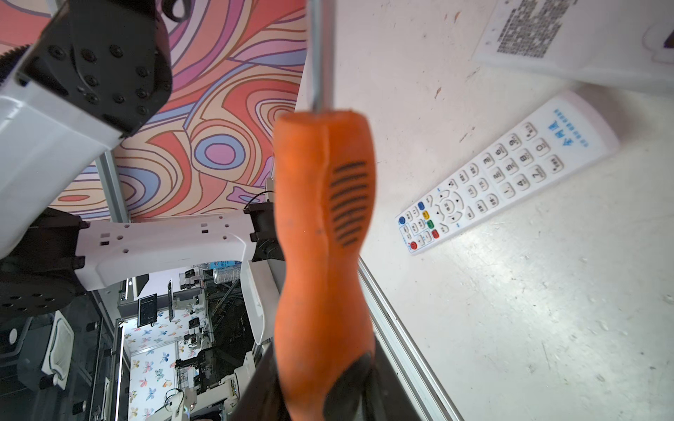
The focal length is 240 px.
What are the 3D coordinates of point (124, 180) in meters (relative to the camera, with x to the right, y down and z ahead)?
(-0.466, -0.065, 0.552)

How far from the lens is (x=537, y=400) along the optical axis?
196 mm

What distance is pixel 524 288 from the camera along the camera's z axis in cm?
19.9

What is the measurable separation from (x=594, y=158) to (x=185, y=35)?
1.908 feet

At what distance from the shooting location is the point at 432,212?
0.247 meters

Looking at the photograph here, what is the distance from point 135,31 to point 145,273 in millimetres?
255

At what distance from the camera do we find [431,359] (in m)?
0.280

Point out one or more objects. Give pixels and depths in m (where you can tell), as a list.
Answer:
- orange-handled screwdriver (320, 237)
- white remote control (520, 165): 0.179 m

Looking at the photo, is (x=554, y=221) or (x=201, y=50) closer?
(x=554, y=221)

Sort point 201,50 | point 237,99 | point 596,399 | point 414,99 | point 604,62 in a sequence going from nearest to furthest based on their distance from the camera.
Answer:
point 604,62
point 596,399
point 414,99
point 201,50
point 237,99

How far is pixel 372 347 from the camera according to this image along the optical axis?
0.226 ft

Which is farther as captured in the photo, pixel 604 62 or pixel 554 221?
pixel 554 221

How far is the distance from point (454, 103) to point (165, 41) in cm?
24.8

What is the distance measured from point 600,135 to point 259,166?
25.34 inches

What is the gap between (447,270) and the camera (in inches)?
10.06

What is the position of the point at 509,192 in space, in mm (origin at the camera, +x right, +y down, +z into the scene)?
(145, -13, 184)

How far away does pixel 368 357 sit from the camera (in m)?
0.067

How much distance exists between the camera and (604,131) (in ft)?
0.470
